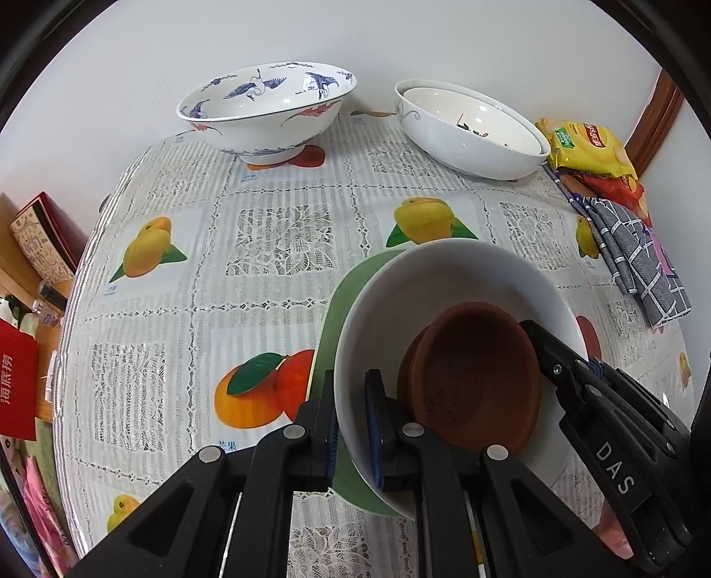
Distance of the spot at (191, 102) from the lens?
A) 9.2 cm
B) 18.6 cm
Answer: B)
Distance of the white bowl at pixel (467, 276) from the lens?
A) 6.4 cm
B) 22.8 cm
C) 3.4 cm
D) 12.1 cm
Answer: D)
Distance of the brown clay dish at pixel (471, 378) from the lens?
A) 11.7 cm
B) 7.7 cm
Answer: A)
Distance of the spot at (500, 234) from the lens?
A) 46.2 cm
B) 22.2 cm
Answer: B)
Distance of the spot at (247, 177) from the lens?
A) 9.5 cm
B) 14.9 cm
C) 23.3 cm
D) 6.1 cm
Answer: C)
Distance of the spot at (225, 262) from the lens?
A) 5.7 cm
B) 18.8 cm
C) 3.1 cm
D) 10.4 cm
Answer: B)
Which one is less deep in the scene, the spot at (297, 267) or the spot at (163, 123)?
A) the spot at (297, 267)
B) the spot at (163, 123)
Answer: A)
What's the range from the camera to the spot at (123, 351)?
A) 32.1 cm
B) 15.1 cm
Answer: B)
